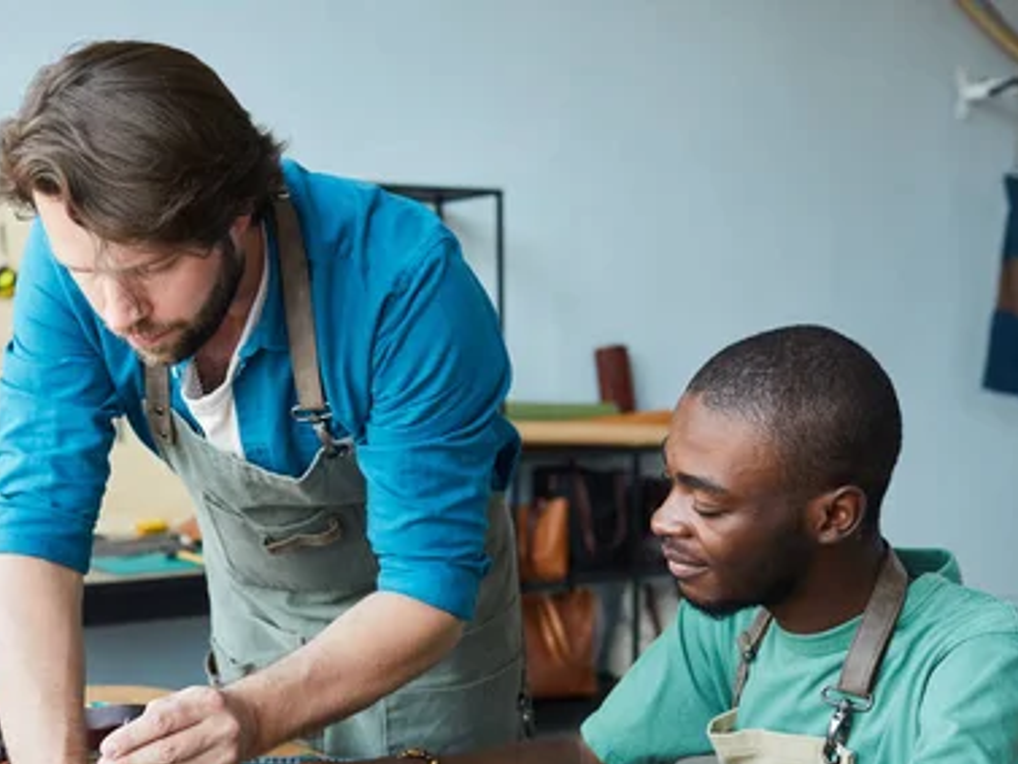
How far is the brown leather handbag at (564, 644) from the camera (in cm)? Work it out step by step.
Opposite edges: (561, 589), (561, 698)
Actual size ≈ 37.8 cm
Size in the image = 698 - 589 = 109 px
Focal length ≈ 1570 px
Distance from the camera = focal length · actual size / size in the image = 1570 · 37.8 / 109 = 544.5 cm
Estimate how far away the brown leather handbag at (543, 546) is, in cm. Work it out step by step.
Opposite edges: (544, 498), (543, 585)
Actual size ≈ 29.1 cm
Size in the image = √((544 - 543)² + (585 - 498)²) = 87 px
Distance from the camera = focal length · actual size / size in the image = 1570 · 29.1 / 87 = 525.1 cm
